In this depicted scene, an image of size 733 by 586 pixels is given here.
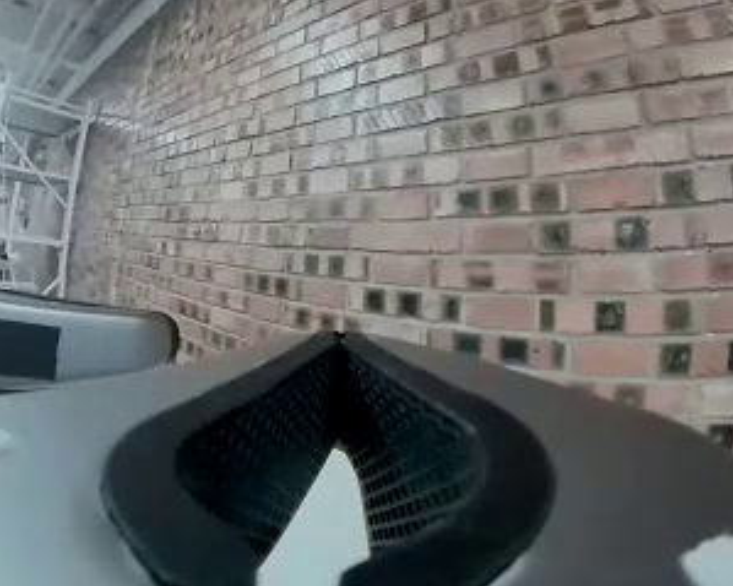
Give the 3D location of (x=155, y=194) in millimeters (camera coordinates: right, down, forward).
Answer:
(-831, -340, 1292)

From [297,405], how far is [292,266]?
78.4cm

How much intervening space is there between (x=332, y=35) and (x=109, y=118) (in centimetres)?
180.6

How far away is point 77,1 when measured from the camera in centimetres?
147.3

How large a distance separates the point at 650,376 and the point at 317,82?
2.896 ft

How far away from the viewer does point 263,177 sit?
2.992ft

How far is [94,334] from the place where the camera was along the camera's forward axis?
124 millimetres

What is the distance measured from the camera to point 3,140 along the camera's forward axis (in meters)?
1.558

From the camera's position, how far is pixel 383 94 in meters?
0.688

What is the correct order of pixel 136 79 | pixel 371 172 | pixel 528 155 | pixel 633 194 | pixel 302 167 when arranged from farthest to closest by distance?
pixel 136 79 → pixel 302 167 → pixel 371 172 → pixel 528 155 → pixel 633 194

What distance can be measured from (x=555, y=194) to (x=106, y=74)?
282.4cm

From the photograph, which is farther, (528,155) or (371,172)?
(371,172)

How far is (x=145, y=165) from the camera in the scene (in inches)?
53.55

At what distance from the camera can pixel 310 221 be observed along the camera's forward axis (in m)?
0.825

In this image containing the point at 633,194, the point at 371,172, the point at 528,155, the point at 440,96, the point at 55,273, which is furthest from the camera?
the point at 55,273

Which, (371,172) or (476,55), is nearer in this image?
(476,55)

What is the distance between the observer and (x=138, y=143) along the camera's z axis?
1.427 meters

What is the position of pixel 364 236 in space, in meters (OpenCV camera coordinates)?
(-0.005, -0.111, 0.743)

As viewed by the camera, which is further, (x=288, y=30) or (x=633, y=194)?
(x=288, y=30)

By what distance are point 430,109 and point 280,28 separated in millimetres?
603

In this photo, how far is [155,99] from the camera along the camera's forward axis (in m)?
1.347

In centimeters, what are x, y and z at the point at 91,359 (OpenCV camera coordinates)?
(-10.1, 3.2, 12.5)

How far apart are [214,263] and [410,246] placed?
0.640 meters
